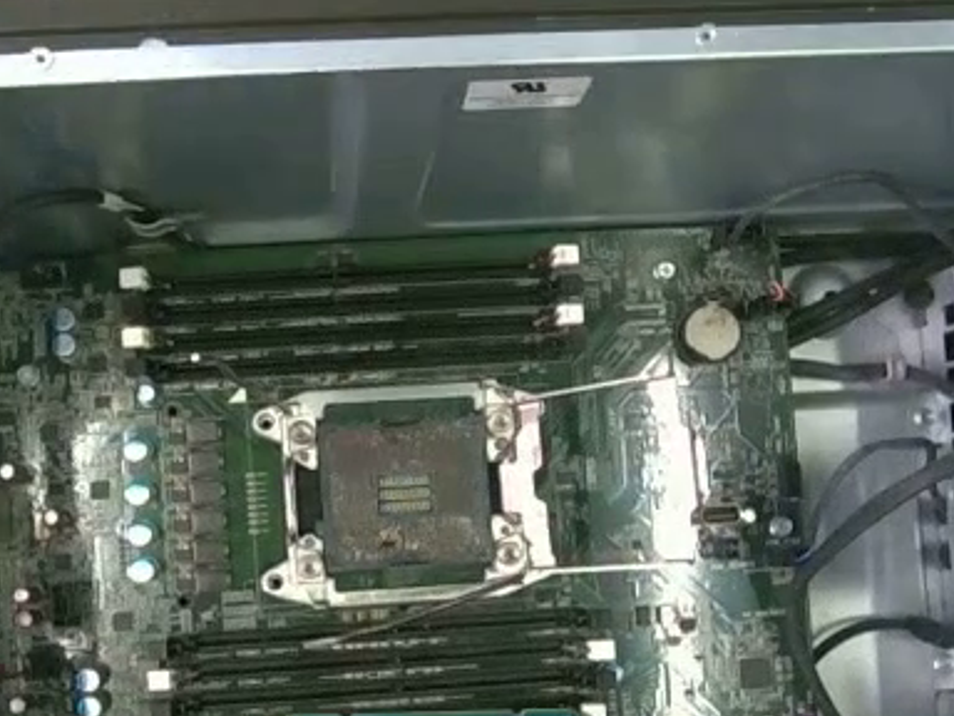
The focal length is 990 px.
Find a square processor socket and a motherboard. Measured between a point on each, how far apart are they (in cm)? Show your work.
Square processor socket: at (413, 505), depth ≈ 34.7 cm
Motherboard: at (259, 488), depth ≈ 34.8 cm
Difference in the image plane ≈ 5.5 cm
Depth difference = 34.8 − 34.7 = 0.1 cm
Straight-line distance = √(difference in the image plane² + depth difference²) = √(5.5² + 0.1²) = 5.5 cm
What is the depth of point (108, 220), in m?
0.320
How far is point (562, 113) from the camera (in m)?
0.259
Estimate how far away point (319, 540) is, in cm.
34.6
